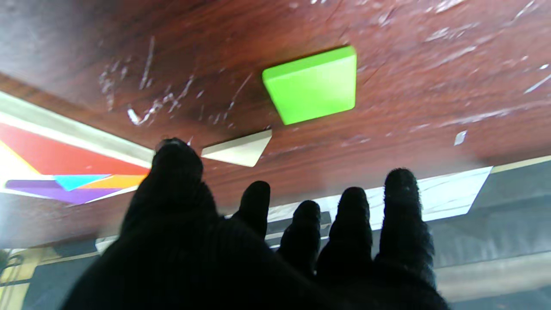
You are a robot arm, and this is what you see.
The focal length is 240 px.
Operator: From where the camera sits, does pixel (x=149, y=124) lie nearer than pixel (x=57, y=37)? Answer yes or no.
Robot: No.
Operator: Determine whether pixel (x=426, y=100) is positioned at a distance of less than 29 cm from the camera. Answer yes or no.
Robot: Yes.
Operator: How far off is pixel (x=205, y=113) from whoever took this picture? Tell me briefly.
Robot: Roughly 15.6 cm.
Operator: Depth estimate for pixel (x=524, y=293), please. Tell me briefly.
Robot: Its depth is about 37.0 cm.
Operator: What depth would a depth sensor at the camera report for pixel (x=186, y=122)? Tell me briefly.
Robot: Its depth is about 16.2 cm.
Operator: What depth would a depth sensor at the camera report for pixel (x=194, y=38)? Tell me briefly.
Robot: I'd say 10.6 cm.
